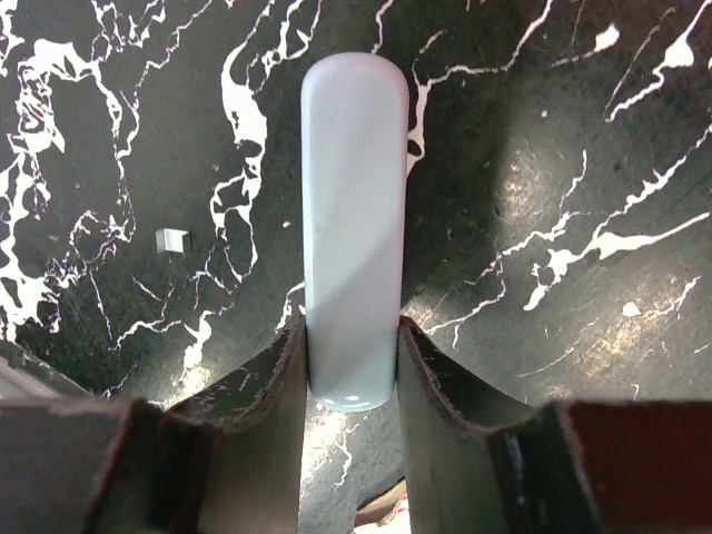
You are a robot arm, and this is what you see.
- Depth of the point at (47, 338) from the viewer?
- approximately 225 millimeters
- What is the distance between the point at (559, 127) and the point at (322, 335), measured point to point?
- approximately 101 millimeters
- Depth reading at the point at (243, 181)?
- approximately 171 millimeters
